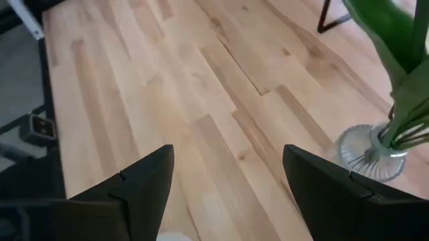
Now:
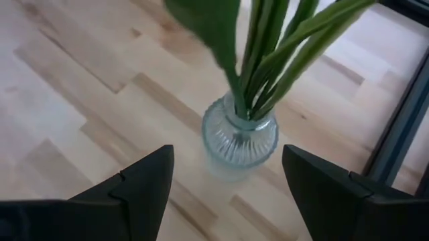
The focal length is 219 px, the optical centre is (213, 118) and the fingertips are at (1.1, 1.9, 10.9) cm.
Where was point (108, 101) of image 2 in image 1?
[254, 99]
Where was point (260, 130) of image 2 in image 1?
[393, 157]
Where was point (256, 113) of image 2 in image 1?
[400, 145]
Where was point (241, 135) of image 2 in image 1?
[372, 156]
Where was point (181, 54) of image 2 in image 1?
[319, 78]
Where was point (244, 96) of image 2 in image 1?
[397, 130]
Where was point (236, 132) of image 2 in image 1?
[368, 153]
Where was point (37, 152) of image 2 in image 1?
[201, 121]
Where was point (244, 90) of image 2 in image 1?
[399, 127]
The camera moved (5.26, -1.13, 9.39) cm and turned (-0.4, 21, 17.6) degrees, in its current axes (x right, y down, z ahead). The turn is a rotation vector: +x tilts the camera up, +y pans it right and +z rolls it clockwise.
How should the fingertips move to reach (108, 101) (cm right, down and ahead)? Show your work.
Same point in image 1: (254, 99)
Lens distortion: small
With the camera's turn undone = (254, 99) rotated by (0.4, -21, -17.6) degrees = (166, 98)
Disparity in x = 166 - 108 = 58 px
Pixels from centre = 166 - 213 = -47 px
Depth = (focal length * move right - pixels from centre * move ahead) / disparity = (219 * 5.26 - (-47) * 9.39) / 58 = (1151.94 - (-441.33)) / 58 = 1593.27 / 58 = 27.5 cm
Right of the camera: about -13.3 cm
Down from the camera: about -2.1 cm
From the fingertips = (right, down, depth) - fingertips = (-13.3, -2.1, 27.5) - (1.1, 1.9, 10.9) = (-14.4, -4.0, 16.6) cm
Between the fingers? no
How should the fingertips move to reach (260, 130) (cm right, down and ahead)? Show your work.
Same point in image 1: (393, 157)
Lens distortion: small, but the point shifts too little to triangulate reliably
Estimated depth: about 13.2 cm
Right of the camera = (x - centre x) * depth / focal length = (260 - 213) * 13.2 / 219 = 2.8 cm
Down from the camera = (y - centre y) * depth / focal length = (130 - 118) * 13.2 / 219 = 0.7 cm
From the fingertips = (right, down, depth) - fingertips = (2.8, 0.7, 13.2) - (1.1, 1.9, 10.9) = (1.7, -1.2, 2.3) cm
Between the fingers? no
